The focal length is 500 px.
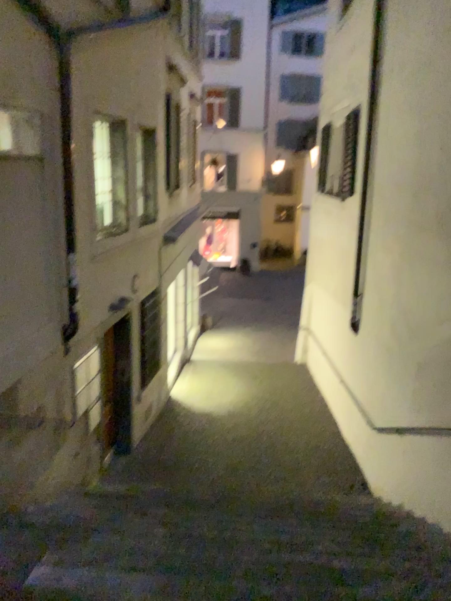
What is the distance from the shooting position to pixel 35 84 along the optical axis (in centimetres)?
388

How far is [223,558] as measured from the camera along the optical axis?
8.53ft

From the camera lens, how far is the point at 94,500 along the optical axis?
4.28 metres

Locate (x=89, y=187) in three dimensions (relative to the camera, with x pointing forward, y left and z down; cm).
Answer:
(468, 127, -99)

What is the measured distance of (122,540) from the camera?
2.92m

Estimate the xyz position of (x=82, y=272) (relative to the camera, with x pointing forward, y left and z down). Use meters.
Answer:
(4.77, 1.36, -0.21)

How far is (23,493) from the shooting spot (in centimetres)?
406

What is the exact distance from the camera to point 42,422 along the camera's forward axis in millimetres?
4375

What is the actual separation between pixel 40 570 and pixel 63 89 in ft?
12.0

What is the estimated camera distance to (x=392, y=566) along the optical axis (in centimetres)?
267

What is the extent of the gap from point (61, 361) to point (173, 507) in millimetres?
1660

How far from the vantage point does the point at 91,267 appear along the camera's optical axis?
4.95 metres

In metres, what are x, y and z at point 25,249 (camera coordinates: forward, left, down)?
(3.93, 1.56, -0.35)

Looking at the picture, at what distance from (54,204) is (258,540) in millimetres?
3152

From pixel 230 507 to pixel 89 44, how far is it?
4.22 meters

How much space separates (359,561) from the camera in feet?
8.96
